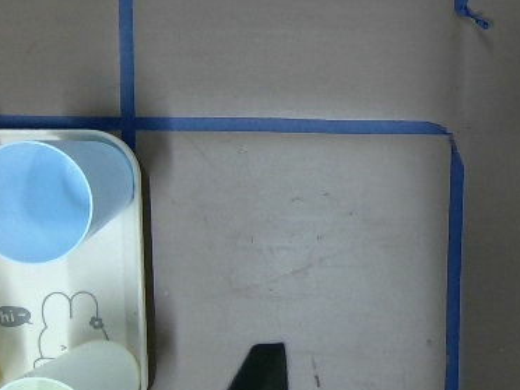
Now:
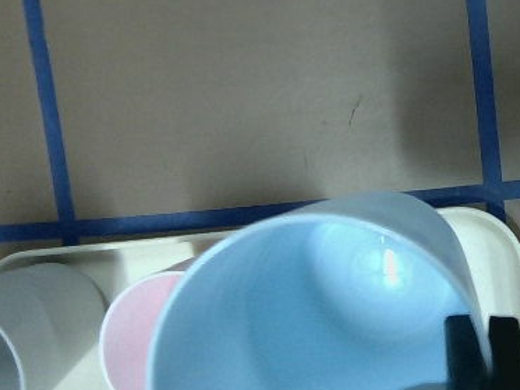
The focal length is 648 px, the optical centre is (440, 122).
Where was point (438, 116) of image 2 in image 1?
[91, 63]
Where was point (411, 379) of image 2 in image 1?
out of view
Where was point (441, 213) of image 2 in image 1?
[80, 132]
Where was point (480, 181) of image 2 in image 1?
[118, 114]
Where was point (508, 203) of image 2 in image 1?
[138, 133]
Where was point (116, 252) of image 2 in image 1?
out of view
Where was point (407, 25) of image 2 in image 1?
out of view
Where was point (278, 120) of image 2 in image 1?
out of view
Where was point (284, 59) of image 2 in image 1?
out of view
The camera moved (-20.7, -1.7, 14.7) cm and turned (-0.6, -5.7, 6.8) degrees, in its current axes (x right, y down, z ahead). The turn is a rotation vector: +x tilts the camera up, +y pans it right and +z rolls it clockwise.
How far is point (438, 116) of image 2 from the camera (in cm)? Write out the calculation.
In image 1: (91, 63)
Lens distortion: small
Without the rotation = (91, 63) rotated by (0.6, 5.7, -6.8) degrees = (165, 95)
Disparity in x = 165 - 438 = -273 px
Pixels from centre = 165 - 440 = -275 px
Depth = (focal length * move right - pixels from centre * move ahead) / disparity = (648 * (-20.7) - (-275) * 14.7) / (-273) = (-13413.6 - (-4042.5)) / (-273) = -9371.1 / (-273) = 34.3 cm
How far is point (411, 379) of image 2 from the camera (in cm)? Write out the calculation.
In image 1: out of view, so can't triangulate
Estimated depth: about 20.5 cm
